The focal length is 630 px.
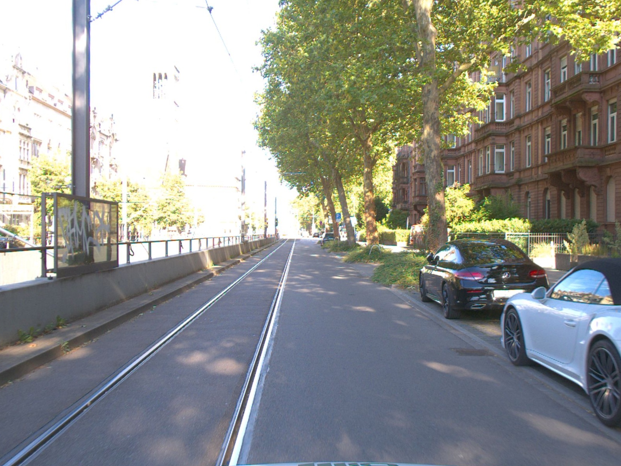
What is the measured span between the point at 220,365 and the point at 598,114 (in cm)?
3166

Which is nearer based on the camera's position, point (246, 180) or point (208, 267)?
point (208, 267)

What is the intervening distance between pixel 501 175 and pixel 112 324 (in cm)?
4256

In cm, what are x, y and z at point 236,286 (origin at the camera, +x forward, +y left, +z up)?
(1821, 213, -146)

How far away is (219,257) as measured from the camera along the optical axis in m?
28.0

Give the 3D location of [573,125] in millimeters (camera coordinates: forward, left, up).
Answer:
(36798, -15400, 6007)

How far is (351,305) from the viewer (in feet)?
44.6

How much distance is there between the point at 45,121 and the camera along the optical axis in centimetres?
7638

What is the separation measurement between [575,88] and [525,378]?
31.1 metres

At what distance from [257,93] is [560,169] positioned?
887 inches

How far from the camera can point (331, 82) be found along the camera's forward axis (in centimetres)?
1794

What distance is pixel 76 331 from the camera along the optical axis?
29.2 feet

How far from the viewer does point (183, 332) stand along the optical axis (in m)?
9.80

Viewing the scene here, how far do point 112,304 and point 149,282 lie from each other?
2.89 metres

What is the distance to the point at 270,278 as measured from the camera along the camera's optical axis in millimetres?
21086

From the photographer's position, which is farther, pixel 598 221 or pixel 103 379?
pixel 598 221

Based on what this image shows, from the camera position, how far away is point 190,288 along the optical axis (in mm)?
17170

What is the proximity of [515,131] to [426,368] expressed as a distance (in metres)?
42.0

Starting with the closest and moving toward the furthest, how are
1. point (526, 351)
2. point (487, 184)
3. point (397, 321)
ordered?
1. point (526, 351)
2. point (397, 321)
3. point (487, 184)

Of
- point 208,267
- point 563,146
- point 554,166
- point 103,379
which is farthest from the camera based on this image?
point 563,146

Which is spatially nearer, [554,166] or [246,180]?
[554,166]

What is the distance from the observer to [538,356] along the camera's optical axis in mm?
7173

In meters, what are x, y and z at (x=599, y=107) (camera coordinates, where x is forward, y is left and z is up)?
(33.24, -15.30, 6.33)
